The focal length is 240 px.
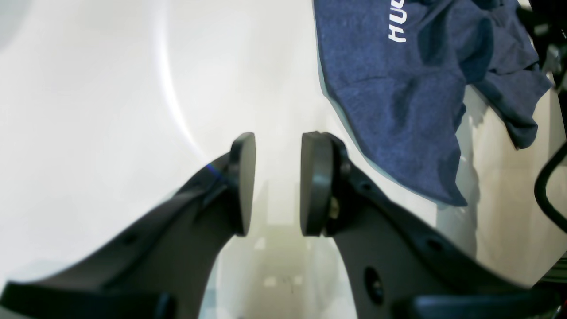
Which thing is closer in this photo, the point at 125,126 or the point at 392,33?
the point at 125,126

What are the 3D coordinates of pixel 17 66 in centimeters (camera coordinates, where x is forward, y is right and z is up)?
(16.0, -18.5, 6.6)

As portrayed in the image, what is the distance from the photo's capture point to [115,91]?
0.594 feet

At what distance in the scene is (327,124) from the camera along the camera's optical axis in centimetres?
25.3

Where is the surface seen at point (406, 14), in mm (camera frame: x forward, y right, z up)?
(309, 153, 191)

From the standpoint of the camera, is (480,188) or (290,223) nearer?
(290,223)

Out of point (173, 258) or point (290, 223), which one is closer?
point (173, 258)

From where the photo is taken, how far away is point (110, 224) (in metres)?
0.17

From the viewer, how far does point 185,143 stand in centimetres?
19.5

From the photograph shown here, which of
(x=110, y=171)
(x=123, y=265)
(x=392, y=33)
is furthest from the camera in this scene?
(x=392, y=33)

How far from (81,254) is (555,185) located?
2.226ft

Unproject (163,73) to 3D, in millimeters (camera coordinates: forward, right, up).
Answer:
(197, -103, 73)

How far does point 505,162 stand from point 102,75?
1.714 ft

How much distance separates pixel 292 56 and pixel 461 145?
270 mm

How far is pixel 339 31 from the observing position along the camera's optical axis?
267 mm

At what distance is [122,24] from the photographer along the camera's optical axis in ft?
0.62

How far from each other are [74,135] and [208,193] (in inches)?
6.05

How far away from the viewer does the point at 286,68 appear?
0.24 m

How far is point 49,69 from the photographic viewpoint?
0.17 m

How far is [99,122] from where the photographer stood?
0.571 ft

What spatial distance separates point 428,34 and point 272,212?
1.008 ft

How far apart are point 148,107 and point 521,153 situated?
545mm

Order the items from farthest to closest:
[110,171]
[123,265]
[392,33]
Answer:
[392,33] > [110,171] > [123,265]
